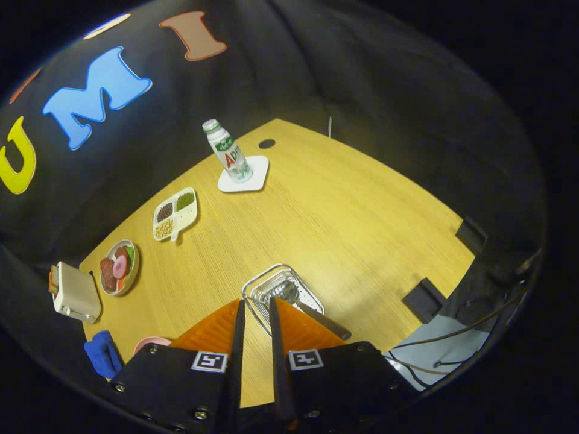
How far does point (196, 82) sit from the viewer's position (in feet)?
1.397

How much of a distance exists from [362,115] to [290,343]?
0.679 m

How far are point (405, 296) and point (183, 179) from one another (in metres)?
0.701

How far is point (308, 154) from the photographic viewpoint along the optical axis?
500 mm

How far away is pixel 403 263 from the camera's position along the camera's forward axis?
0.849 feet

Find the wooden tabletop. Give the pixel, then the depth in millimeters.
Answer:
[338,205], 363 millimeters

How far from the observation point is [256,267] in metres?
0.323

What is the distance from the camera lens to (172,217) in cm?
45.3

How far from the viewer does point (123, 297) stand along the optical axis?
0.339 metres

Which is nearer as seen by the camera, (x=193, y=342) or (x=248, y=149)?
(x=193, y=342)

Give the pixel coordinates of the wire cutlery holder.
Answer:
(270, 288)

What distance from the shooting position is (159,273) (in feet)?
1.209

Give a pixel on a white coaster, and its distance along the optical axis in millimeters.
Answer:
(253,177), 476 millimeters

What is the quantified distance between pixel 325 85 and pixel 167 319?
2.912 feet

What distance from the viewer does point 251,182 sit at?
0.465m

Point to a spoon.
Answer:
(310, 311)

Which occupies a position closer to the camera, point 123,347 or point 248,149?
point 123,347

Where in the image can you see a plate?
(143, 343)

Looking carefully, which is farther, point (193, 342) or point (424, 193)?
point (424, 193)

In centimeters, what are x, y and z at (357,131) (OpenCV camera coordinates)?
(25.4, -34.5, 61.6)

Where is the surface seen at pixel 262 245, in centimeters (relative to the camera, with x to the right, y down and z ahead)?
(-4.8, 5.9, 35.1)

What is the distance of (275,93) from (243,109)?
140mm

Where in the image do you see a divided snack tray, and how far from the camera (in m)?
[175, 214], 0.459 m
